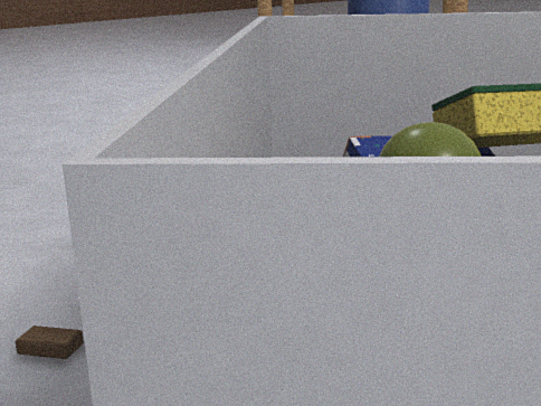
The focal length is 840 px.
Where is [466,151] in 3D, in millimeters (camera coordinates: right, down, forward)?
(134, -35, 573)

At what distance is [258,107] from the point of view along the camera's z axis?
2.633 ft

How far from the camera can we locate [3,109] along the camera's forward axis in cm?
164.9

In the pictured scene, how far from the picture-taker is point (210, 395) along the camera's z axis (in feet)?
1.100

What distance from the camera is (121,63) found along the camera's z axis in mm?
2224

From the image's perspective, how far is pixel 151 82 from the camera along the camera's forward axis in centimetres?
191.0

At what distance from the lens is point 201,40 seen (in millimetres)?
2664

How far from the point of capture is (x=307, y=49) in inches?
34.56

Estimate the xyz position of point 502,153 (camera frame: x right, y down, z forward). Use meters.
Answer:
(0.245, -0.052, 0.887)

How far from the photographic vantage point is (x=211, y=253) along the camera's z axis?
0.317 metres

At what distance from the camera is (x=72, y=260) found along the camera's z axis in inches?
33.32

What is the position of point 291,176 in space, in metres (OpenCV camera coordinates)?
(0.007, -0.010, 0.305)
